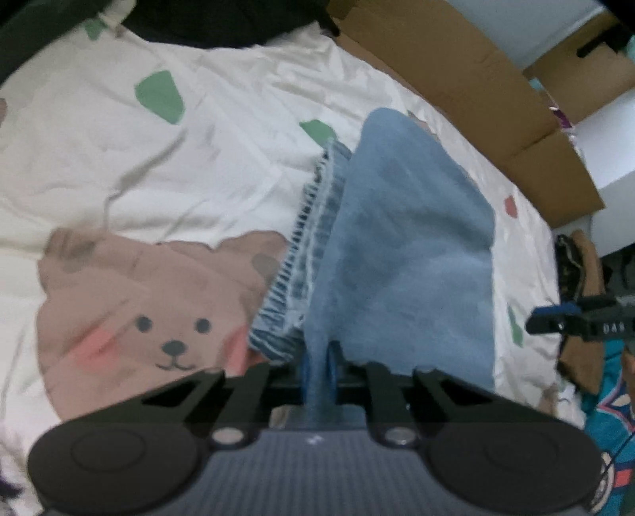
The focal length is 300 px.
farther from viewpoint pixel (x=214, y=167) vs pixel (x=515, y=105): Pixel (x=515, y=105)
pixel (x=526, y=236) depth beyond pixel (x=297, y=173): 260 mm
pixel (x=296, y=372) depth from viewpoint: 97 mm
